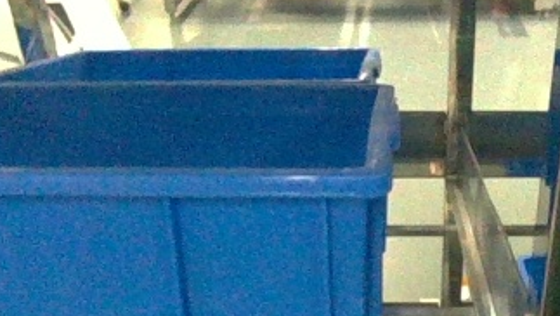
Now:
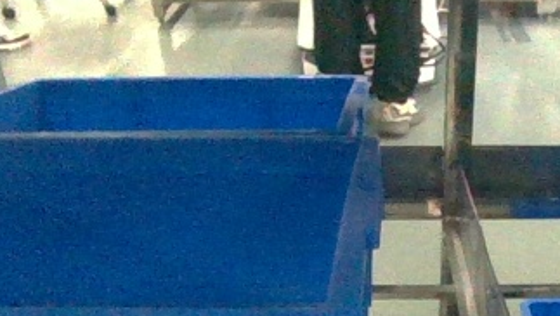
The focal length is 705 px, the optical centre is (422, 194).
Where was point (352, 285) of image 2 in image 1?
[382, 161]
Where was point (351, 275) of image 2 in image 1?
[381, 155]
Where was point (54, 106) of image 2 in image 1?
[100, 70]
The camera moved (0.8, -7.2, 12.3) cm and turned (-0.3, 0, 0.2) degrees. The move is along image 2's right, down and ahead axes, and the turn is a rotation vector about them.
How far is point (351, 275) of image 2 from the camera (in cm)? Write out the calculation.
Same point in image 1: (381, 155)
Lens distortion: small
With the camera's turn undone = (381, 155) rotated by (0.3, 0, -0.2) degrees = (381, 151)
Parallax in y = 151 - 275 = -124 px
Pixels from centre = 151 - 194 = -43 px
Depth = (focal length * move down - pixels from centre * move ahead) / parallax = (705 * (-7.2) - (-43) * 12.3) / (-124) = (-5076 - (-528.9)) / (-124) = -4547.1 / (-124) = 36.7 cm
